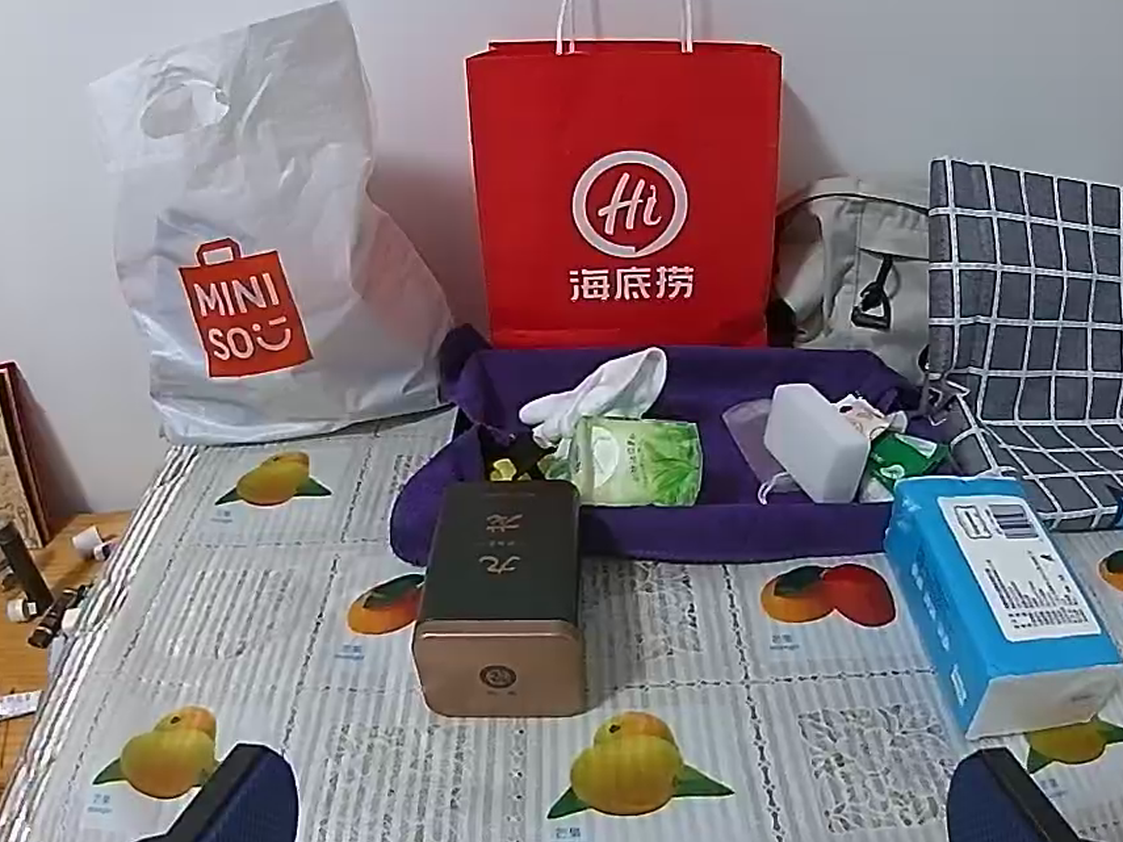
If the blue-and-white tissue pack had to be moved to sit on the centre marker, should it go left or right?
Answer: left
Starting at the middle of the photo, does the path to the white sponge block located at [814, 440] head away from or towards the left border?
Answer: away from
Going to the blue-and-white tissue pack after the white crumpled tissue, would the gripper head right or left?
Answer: right
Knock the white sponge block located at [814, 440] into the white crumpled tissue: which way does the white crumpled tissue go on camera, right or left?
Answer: left
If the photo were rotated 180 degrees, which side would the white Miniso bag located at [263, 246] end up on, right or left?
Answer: right
